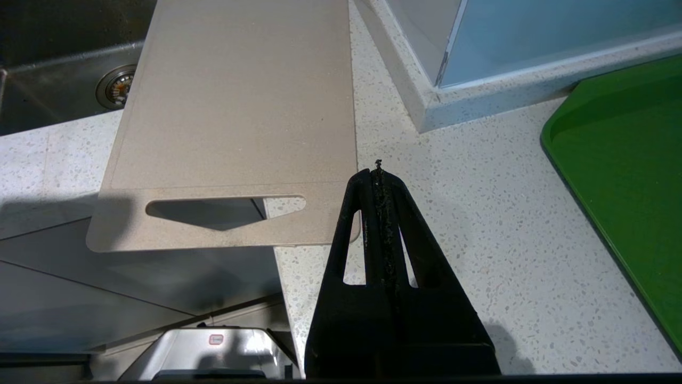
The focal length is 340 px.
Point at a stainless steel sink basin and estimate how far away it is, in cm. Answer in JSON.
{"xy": [72, 40], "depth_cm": 66.6}
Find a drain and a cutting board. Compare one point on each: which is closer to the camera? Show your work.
Drain: pixel (114, 84), depth ≈ 67.2 cm
Cutting board: pixel (237, 127), depth ≈ 37.6 cm
Comparison: 37.6 < 67.2
Closer to the camera: cutting board
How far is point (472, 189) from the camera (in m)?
0.346
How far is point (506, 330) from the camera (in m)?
0.286
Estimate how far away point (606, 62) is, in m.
0.360
